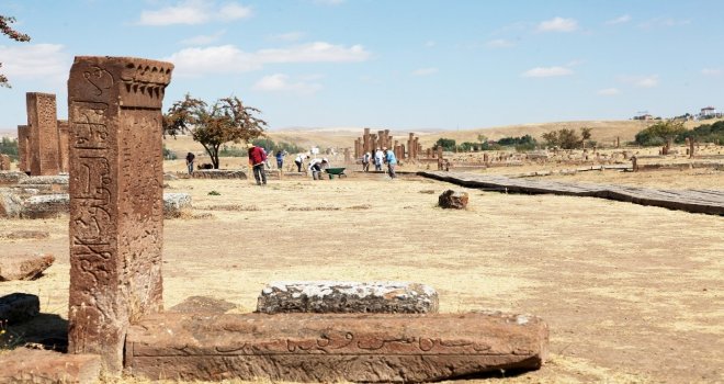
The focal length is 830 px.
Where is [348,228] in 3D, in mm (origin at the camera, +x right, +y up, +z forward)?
(-257, -689, 15539)

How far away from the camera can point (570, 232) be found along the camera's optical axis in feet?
48.7

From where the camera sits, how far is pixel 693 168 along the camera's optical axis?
109 feet

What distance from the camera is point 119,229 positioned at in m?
5.99

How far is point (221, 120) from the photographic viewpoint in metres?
41.8

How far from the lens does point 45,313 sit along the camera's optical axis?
307 inches

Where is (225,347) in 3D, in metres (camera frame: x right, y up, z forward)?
(-0.97, -1.10, 5.89)

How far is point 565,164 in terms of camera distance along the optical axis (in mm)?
44406

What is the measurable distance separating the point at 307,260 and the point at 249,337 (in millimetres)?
5443

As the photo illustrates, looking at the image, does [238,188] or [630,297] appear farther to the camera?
[238,188]

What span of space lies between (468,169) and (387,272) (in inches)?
1437

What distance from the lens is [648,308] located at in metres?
8.02

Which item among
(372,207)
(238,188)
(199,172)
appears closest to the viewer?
(372,207)

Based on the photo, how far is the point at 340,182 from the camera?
107 feet

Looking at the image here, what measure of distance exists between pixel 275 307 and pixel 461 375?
170 centimetres

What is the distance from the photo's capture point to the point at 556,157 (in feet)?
185

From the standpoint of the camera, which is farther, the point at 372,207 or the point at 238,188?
the point at 238,188

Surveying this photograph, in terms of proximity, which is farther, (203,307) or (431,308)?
(203,307)

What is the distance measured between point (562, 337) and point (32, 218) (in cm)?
1304

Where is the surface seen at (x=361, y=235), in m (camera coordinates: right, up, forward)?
(-0.01, -0.75, 14.43)

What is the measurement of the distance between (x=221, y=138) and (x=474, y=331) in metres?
36.3

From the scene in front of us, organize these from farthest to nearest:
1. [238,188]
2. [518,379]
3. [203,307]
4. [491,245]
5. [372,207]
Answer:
[238,188] → [372,207] → [491,245] → [203,307] → [518,379]

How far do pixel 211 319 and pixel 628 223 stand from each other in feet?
39.4
